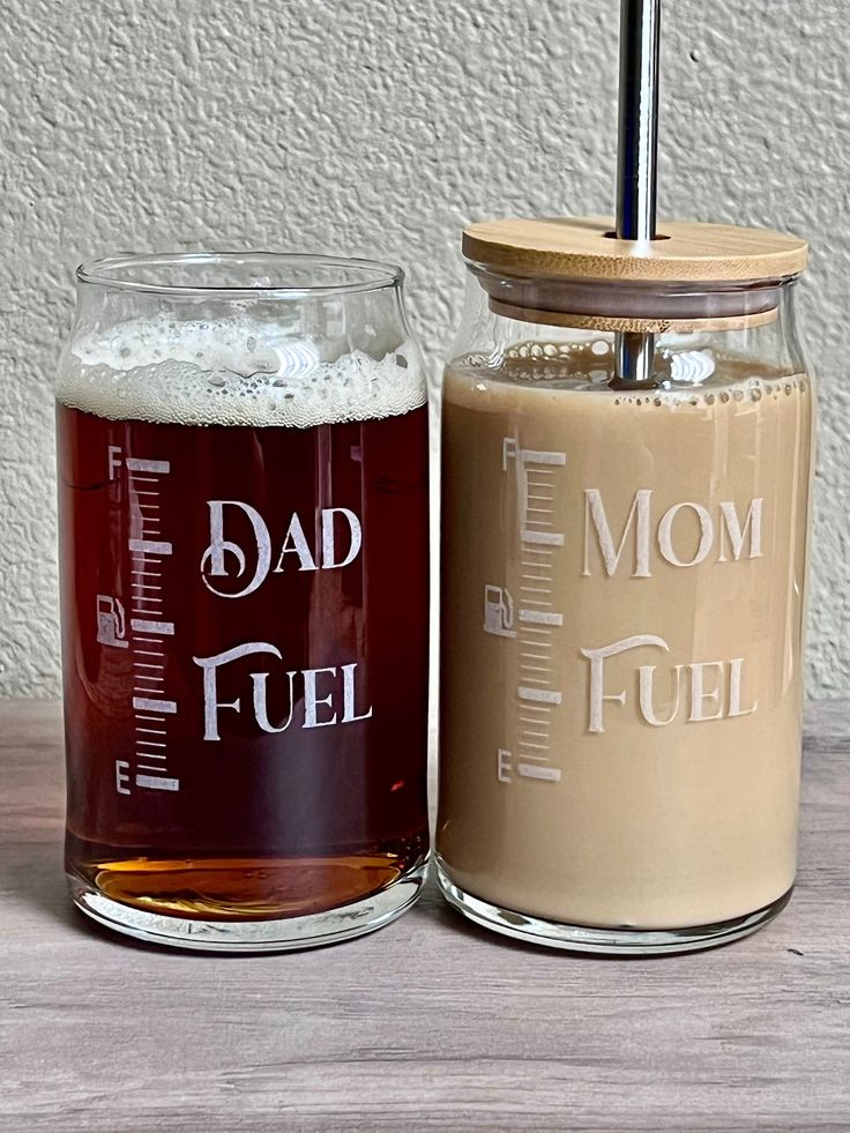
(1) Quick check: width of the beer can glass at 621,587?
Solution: Approximately 2.9 inches
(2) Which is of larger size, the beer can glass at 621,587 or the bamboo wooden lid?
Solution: The beer can glass
